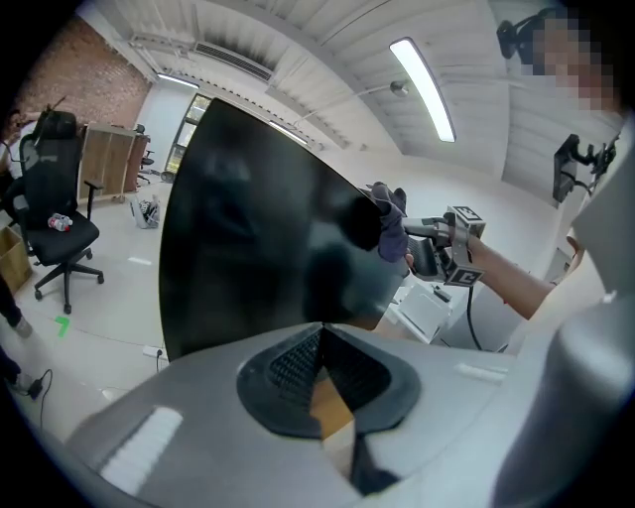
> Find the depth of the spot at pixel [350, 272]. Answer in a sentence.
Along the camera's viewing axis, the spot at pixel [350, 272] is 26.8 cm out.
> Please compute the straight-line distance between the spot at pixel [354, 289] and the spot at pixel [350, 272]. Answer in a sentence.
Taking depth into account, the spot at pixel [354, 289] and the spot at pixel [350, 272] are 5.3 cm apart.
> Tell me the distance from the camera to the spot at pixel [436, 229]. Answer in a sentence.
In this image, the depth of the spot at pixel [436, 229] is roughly 22.4 cm.
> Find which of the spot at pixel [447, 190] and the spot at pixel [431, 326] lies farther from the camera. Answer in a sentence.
Of the spot at pixel [447, 190] and the spot at pixel [431, 326], the more distant from the viewpoint is the spot at pixel [447, 190].
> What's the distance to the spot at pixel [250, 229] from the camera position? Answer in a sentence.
Seen from the camera, the spot at pixel [250, 229] lies at a depth of 14.0 cm.
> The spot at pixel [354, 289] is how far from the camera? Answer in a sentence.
The camera's distance to the spot at pixel [354, 289] comes out to 29.9 cm.
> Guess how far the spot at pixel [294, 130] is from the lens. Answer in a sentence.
Seen from the camera, the spot at pixel [294, 130] lies at a depth of 364.2 cm.
